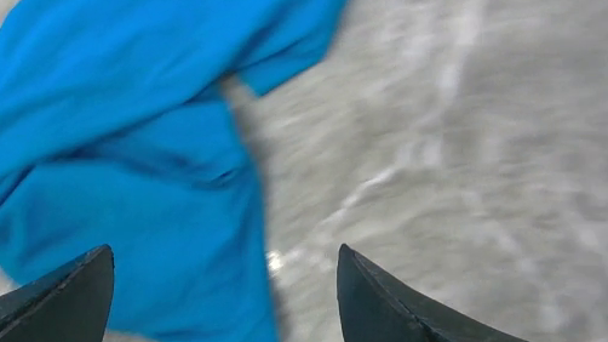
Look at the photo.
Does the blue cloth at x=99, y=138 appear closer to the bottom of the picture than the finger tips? no
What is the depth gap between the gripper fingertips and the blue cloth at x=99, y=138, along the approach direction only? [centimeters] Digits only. 15.0
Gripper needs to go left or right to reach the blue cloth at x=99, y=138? left
